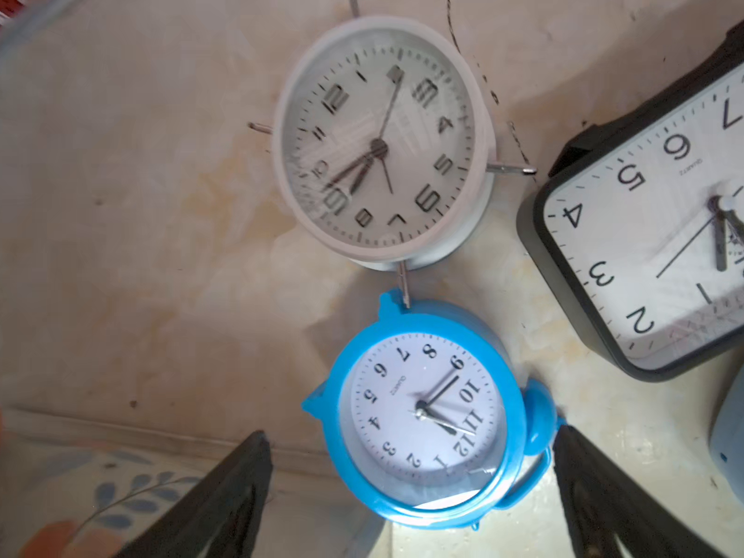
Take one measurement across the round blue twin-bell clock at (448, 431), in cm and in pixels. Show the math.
Real size ≈ 13.1 cm
Edges: (341, 352), (528, 490)
Size in pixels = √((528 − 341)² + (490 − 352)²) = 232 px
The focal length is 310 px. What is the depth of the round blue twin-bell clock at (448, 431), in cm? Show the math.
Depth = focal length × real size / size in pixels = 310 × 13.1 / 232 = 17.5 cm
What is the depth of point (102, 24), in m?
0.234
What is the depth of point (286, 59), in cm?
20.7
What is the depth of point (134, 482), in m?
0.148
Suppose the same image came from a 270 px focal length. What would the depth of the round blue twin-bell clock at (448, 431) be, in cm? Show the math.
Depth = focal length × real size / size in pixels = 270 × 13.1 / 232 = 15.2 cm
